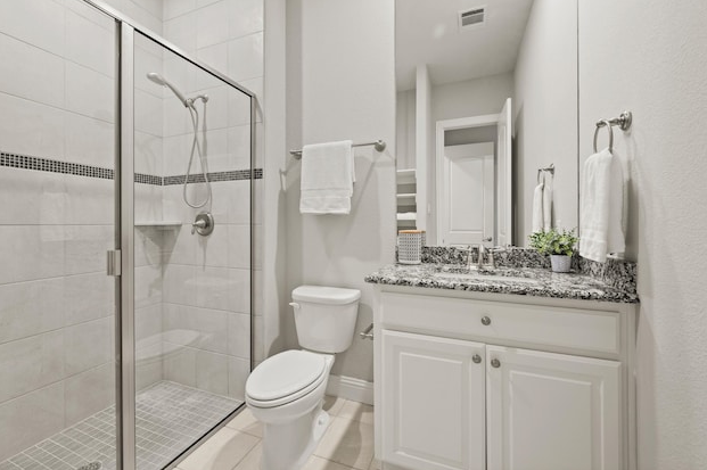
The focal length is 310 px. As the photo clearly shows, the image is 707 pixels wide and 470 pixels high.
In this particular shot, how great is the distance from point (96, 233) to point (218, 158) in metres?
0.70

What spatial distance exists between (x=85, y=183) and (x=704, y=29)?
193cm

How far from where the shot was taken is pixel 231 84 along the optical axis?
5.74 ft

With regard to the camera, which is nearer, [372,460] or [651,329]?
[651,329]

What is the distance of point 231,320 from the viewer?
1.79 metres

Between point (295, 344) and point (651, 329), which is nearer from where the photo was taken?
point (651, 329)

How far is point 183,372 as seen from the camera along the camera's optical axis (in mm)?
1562

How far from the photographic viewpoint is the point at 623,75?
0.97m

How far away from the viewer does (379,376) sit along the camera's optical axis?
4.17 feet

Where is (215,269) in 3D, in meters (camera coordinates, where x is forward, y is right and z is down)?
(1.72, -0.76, 0.19)

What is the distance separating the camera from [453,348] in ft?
3.77

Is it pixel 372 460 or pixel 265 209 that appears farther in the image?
pixel 265 209

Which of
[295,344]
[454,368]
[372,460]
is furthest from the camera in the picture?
[295,344]

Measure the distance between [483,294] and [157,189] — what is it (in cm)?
144

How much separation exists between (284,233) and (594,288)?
1.60m

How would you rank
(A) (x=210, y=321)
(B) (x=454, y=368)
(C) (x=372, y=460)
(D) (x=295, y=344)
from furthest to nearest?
(D) (x=295, y=344), (A) (x=210, y=321), (C) (x=372, y=460), (B) (x=454, y=368)

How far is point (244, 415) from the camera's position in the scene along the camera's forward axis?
68.5 inches

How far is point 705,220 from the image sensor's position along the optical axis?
651 millimetres

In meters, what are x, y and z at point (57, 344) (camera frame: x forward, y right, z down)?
(1.31, -1.25, 0.46)

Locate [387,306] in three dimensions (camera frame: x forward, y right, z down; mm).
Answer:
(1262, 138, 290)

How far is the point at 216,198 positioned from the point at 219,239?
0.75 ft

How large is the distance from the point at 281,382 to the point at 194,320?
0.65 metres

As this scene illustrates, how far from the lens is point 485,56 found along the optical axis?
1560mm
